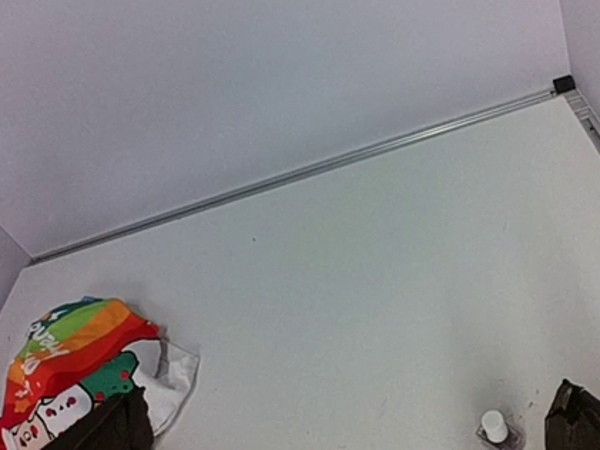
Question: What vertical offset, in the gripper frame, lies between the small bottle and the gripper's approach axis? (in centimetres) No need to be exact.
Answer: down by 24

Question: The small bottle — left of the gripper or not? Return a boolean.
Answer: False

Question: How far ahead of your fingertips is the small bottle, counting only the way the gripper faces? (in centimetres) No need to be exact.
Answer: 15

